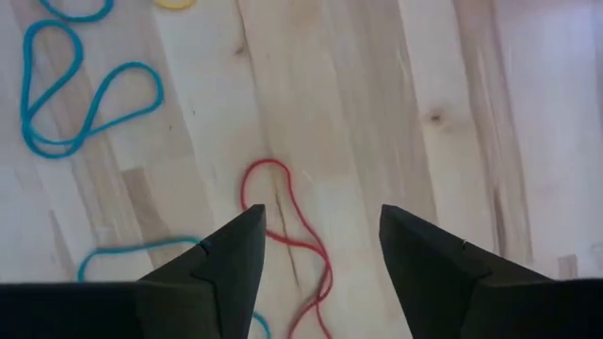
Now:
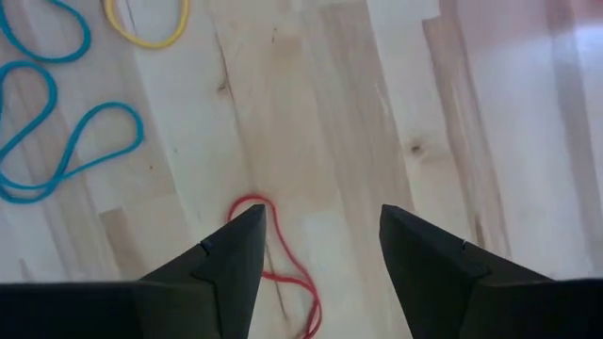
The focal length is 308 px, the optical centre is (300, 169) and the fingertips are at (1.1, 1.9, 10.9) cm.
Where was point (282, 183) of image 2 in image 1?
[297, 148]
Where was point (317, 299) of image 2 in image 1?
[328, 265]
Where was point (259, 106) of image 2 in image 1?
[276, 72]
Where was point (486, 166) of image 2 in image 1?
[509, 134]
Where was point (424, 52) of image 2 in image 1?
[450, 15]
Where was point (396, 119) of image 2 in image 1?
[416, 87]
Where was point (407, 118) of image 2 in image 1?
[428, 86]
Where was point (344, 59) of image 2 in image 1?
[364, 24]
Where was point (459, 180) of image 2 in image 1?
[479, 149]
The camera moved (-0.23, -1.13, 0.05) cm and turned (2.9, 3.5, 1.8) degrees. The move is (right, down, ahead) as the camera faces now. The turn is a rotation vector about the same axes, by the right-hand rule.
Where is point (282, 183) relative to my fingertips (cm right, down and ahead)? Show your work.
In image 1: (297, 148)
Lens distortion: small
Without the rotation = (297, 148) rotated by (-2.9, -3.5, -1.8) degrees = (278, 164)
Parallax in y = 164 - 183 = -19 px
Pixels from centre = 164 - 169 = -5 px
Depth = (focal length * move down - pixels from centre * move ahead) / parallax = (308 * (-1.13) - (-5) * 0.05) / (-19) = (-348.04 - (-0.25)) / (-19) = -347.79 / (-19) = 18.3 cm
Right of the camera = (x - centre x) * depth / focal length = (282 - 300) * 18.3 / 308 = -1.1 cm
Down from the camera = (y - centre y) * depth / focal length = (183 - 169) * 18.3 / 308 = 0.8 cm
Offset = (right, down, depth) - fingertips = (-1.1, 0.8, 18.3) - (1.1, 1.9, 10.9) = (-2.2, -1.1, 7.4) cm
Is that point where the fingertips would close? no
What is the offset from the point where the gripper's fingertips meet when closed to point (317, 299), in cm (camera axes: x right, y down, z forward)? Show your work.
In image 1: (328, 265)
Lens distortion: small
Without the rotation = (328, 265) rotated by (-2.9, -3.5, -1.8) degrees = (313, 281)
Parallax in y = 281 - 299 = -18 px
Pixels from centre = 281 - 169 = 112 px
Depth = (focal length * move down - pixels from centre * move ahead) / parallax = (308 * (-1.13) - 112 * 0.05) / (-18) = (-348.04 - 5.6) / (-18) = -353.64 / (-18) = 19.6 cm
Right of the camera = (x - centre x) * depth / focal length = (317 - 300) * 19.6 / 308 = 1.1 cm
Down from the camera = (y - centre y) * depth / focal length = (299 - 169) * 19.6 / 308 = 8.3 cm
Offset = (right, down, depth) - fingertips = (1.1, 8.3, 19.6) - (1.1, 1.9, 10.9) = (0.0, 6.4, 8.7) cm
Is that point where the fingertips would close? no
